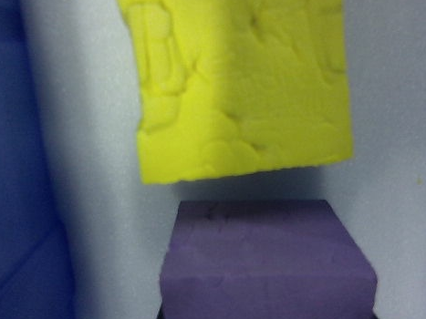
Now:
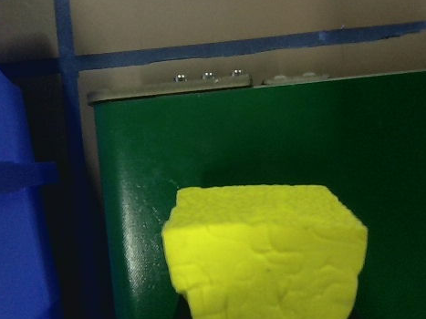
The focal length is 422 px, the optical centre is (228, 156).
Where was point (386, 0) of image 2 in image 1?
out of view
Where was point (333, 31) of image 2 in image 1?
out of view
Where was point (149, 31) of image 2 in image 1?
out of view
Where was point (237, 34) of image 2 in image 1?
out of view
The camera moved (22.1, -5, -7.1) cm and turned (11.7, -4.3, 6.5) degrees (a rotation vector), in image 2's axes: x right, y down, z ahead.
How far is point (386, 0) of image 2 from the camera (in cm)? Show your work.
Match in image 1: out of view, so can't triangulate
Depth by eye ≈ 25.6 cm
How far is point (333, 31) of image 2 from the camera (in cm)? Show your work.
Match in image 1: out of view, so can't triangulate
Depth by eye ≈ 25.6 cm
